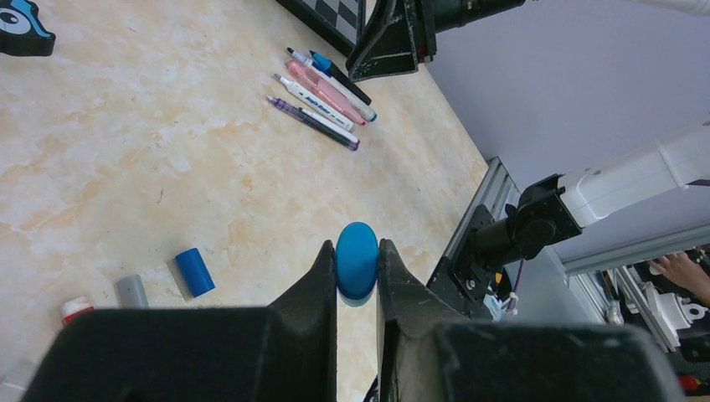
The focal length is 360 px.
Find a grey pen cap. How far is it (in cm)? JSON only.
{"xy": [131, 292], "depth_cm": 21.2}
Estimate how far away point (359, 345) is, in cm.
32.7
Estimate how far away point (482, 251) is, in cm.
51.7
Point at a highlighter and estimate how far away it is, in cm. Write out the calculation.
Pixel: (301, 73)
Edge pixels: (289, 61), (364, 124)
Size in the image = √((364 − 289)² + (124 − 61)²) = 98 px
True size ≈ 11.8 cm
Depth = focal length × true size / size in the image = 360 × 11.8 / 98 = 43.3 cm
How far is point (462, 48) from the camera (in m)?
0.715
